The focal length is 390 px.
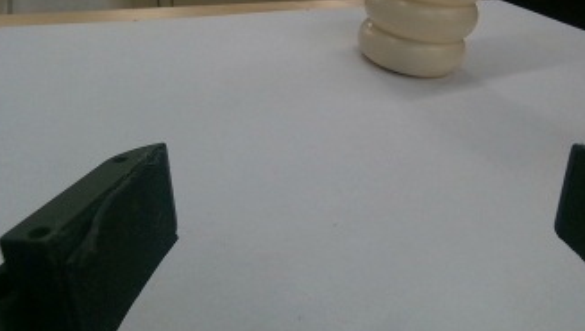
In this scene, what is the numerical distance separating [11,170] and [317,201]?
0.157 meters

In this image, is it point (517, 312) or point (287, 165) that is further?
point (287, 165)

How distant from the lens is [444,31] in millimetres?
313

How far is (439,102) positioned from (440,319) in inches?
7.94

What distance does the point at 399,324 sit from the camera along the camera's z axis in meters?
0.157

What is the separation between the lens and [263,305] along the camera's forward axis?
0.528ft

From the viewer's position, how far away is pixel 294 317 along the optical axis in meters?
0.157

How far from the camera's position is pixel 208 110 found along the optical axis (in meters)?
0.272

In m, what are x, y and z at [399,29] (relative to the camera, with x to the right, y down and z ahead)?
(0.092, -0.117, 0.322)

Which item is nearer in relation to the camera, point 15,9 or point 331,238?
point 331,238

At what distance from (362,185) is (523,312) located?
10.0 cm

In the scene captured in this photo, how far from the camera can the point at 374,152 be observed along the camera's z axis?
249 millimetres

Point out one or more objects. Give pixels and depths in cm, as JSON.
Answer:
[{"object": "cup", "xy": [423, 9], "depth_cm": 30.8}]

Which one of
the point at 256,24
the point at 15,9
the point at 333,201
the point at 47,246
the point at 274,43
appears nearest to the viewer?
the point at 47,246

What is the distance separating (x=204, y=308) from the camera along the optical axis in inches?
6.23

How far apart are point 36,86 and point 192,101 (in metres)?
0.104

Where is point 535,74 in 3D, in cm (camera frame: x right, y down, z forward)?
(25.7, -9.6, 38.5)

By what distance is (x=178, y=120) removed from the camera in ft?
0.847
